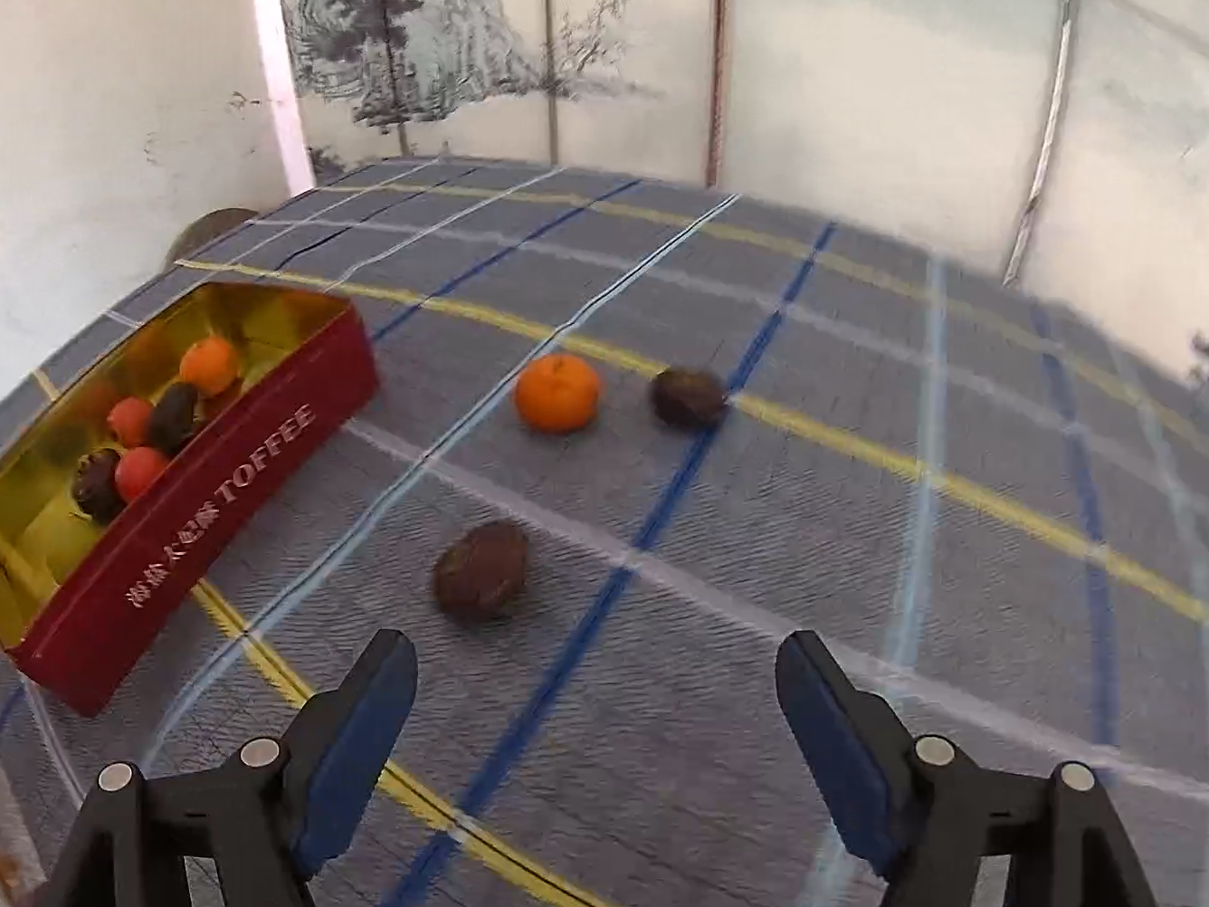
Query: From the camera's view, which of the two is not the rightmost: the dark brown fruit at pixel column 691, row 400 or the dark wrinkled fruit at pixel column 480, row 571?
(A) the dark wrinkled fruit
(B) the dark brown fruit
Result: A
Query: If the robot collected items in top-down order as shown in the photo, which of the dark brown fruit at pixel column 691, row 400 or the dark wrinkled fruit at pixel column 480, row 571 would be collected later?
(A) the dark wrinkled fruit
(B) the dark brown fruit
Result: A
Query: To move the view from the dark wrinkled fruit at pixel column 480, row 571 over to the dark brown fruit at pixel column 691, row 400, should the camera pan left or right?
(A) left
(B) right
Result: B
